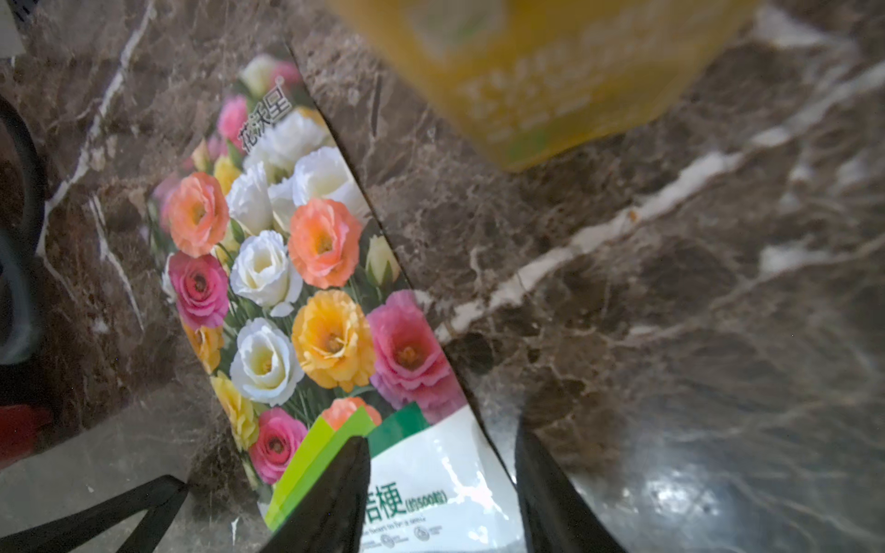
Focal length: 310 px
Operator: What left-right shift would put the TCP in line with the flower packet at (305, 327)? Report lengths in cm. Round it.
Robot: left 5
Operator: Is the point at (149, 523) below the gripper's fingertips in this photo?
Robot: yes
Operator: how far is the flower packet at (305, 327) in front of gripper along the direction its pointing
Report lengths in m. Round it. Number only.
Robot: 0.04
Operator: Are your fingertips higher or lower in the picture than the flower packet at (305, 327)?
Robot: lower
